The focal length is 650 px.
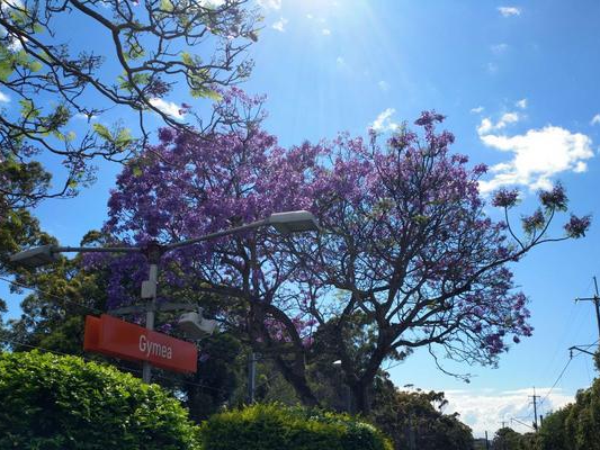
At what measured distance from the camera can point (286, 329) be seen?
19.1 meters

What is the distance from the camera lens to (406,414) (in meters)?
61.3

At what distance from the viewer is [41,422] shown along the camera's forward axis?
17.9 ft

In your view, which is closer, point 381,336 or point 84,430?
point 84,430

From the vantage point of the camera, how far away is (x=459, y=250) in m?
17.5

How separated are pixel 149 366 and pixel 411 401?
5978cm

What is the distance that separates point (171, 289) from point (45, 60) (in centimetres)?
1028

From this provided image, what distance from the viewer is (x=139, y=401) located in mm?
6338

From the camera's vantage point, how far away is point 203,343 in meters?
28.9

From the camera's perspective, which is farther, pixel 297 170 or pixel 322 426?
pixel 297 170

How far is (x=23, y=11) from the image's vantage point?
7.21 meters

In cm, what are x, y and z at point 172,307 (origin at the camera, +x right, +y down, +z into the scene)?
(-196, 127, 1003)

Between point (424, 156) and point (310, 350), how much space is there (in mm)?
6521

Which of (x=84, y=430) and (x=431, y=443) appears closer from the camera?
(x=84, y=430)

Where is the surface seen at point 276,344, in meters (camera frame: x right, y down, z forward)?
(-0.66, 3.37, 18.31)

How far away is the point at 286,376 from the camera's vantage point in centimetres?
1878

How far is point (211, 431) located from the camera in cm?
898

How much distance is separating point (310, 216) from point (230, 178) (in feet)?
24.1

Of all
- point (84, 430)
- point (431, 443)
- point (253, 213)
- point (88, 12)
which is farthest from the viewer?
point (431, 443)

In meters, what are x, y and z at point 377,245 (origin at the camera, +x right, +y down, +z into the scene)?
(2.04, 0.55, 17.13)

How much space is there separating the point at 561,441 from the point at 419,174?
175ft

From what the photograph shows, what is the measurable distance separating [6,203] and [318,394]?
98.8ft

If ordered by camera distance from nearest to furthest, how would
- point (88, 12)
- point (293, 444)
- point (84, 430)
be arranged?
point (84, 430)
point (88, 12)
point (293, 444)
